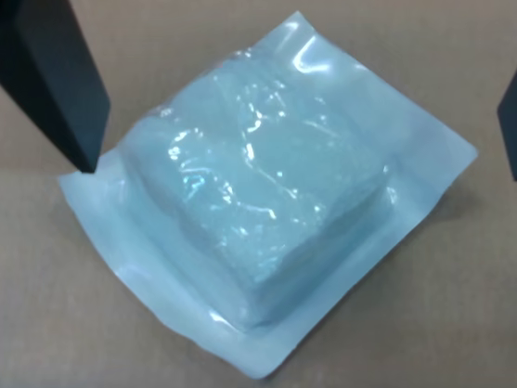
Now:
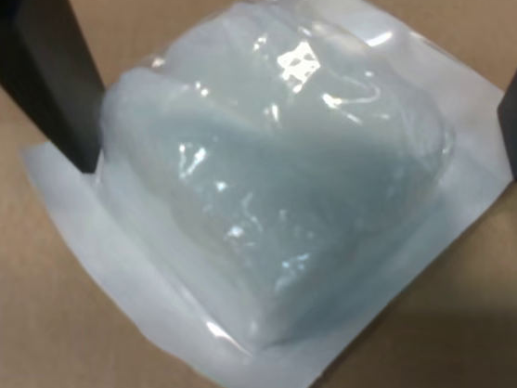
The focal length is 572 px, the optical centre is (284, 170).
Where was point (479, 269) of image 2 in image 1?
[416, 275]
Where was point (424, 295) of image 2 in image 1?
[370, 293]
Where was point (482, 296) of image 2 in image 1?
[416, 296]
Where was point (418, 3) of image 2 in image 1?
[387, 52]
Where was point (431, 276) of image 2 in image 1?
[377, 278]
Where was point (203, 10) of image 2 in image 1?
[208, 52]
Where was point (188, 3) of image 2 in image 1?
[196, 46]
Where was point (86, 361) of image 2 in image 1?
[103, 332]
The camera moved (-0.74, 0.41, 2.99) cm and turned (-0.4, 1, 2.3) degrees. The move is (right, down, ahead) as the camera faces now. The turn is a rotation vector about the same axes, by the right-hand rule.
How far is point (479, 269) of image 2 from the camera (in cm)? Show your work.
In image 1: (416, 275)
Lens distortion: small
Without the rotation = (416, 275) rotated by (0.4, -1, -2.3) degrees = (409, 265)
Parallax in x = 409 - 479 = -70 px
Pixels from centre = 409 - 284 = 125 px
Depth = (focal length × move right - pixels from centre × move ahead) / parallax = (572 × (-0.74) - 125 × 2.99) / (-70) = (-423.28 - 373.75) / (-70) = -797.03 / (-70) = 11.4 cm
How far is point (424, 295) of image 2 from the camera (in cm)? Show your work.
In image 1: (370, 293)
Lens distortion: small
Without the rotation = (370, 293) rotated by (0.4, -1, -2.3) degrees = (364, 285)
Parallax in x = 364 - 424 = -60 px
Pixels from centre = 364 - 284 = 80 px
Depth = (focal length × move right - pixels from centre × move ahead) / parallax = (572 × (-0.74) - 80 × 2.99) / (-60) = (-423.28 - 239.2) / (-60) = -662.48 / (-60) = 11.0 cm
